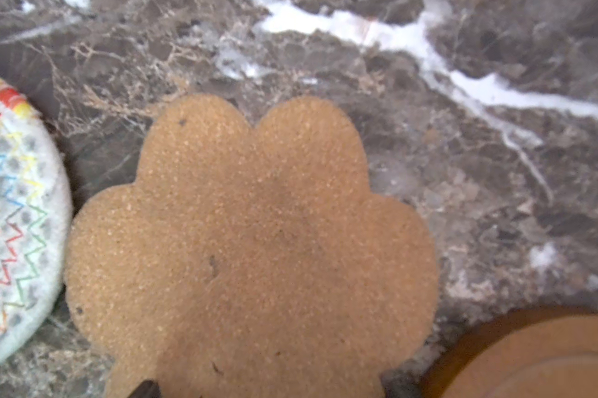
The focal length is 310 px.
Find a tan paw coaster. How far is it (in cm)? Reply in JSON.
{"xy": [252, 278], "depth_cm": 9.7}
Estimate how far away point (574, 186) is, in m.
0.10
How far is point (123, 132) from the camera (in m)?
0.11
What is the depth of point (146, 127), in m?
0.11
